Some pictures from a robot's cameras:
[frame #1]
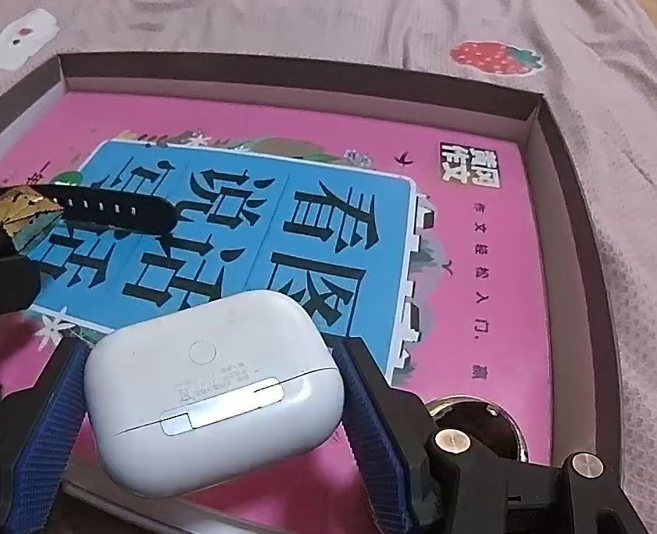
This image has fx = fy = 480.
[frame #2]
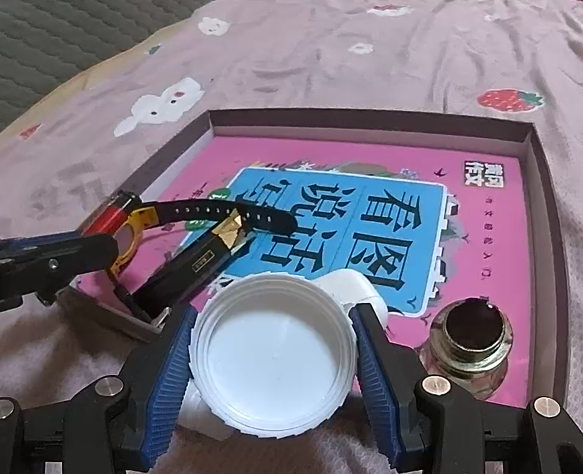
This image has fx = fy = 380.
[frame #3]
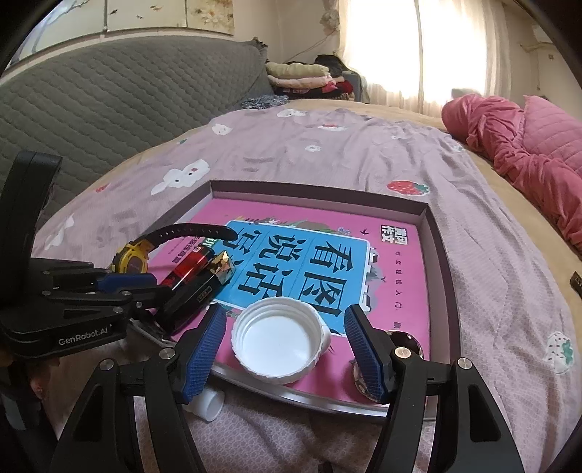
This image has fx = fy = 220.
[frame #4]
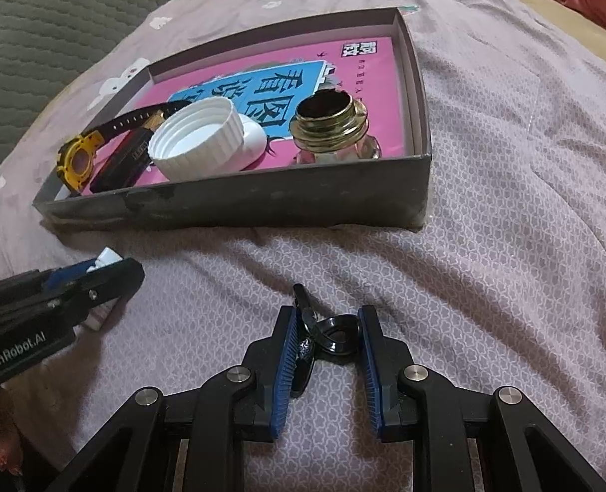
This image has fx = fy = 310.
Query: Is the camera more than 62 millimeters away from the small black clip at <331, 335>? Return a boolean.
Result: true
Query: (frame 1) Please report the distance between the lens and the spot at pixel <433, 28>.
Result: 353 millimeters
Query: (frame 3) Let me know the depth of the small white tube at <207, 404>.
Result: 108 millimeters
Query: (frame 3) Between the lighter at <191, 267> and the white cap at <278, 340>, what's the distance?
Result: 122 millimeters
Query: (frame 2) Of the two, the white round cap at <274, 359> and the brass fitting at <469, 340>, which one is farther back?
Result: the brass fitting
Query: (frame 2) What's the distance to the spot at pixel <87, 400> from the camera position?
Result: 70 millimeters
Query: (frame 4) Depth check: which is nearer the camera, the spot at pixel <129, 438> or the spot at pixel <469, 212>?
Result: the spot at pixel <129, 438>
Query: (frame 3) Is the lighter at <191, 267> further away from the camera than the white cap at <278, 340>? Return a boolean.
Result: true
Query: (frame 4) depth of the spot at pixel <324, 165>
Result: 109 millimeters
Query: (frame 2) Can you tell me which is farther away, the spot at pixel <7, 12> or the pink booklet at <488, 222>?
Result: the spot at pixel <7, 12>
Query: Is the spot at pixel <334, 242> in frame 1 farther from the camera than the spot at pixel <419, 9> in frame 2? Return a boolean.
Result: false
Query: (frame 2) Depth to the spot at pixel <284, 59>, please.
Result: 509 millimeters
